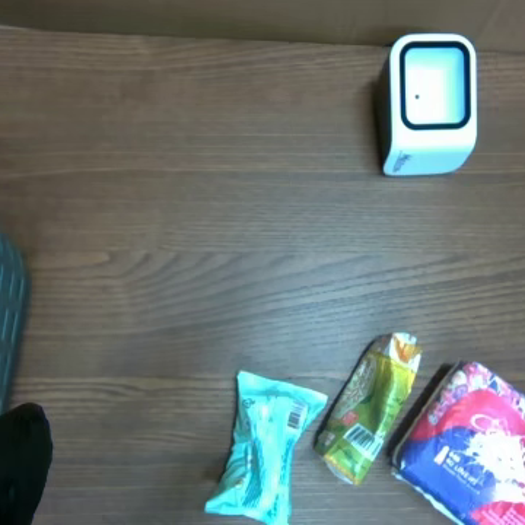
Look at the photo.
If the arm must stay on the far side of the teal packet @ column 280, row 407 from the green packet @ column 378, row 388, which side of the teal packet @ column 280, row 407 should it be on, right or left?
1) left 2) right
1

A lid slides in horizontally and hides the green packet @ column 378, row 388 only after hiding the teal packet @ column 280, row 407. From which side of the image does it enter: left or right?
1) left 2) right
1

